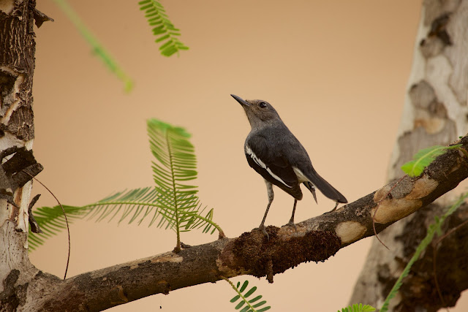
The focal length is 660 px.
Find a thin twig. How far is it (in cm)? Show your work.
Pixel: (66, 221)
Edge pixels: (28, 172), (66, 278)
Apparent size = √((66 − 28)² + (278 − 172)²) = 113 px
Physical size ≈ 11.9 cm
Depth = focal length × physical size ÷ apparent size = 660 × 11.9 ÷ 113 = 69.5 cm
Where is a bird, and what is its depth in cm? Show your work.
Pixel: (281, 157)
Edge pixels: (232, 94), (330, 211)
Apparent size = √((330 − 232)² + (211 − 94)²) = 153 px
Physical size ≈ 19.7 cm
Depth = focal length × physical size ÷ apparent size = 660 × 19.7 ÷ 153 = 85.0 cm
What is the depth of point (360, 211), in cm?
69.0
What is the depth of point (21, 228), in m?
0.665
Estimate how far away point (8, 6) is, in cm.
65.6
